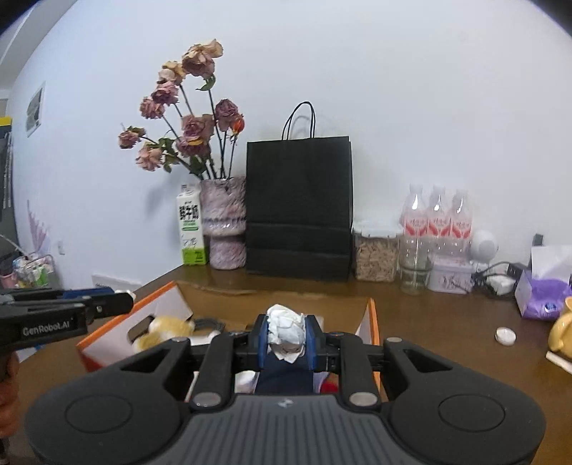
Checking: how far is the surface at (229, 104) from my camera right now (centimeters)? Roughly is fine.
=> 51
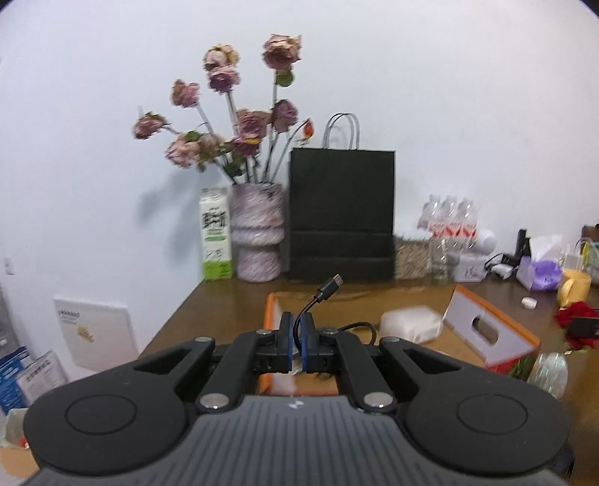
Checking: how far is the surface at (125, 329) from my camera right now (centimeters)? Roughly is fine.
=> 85
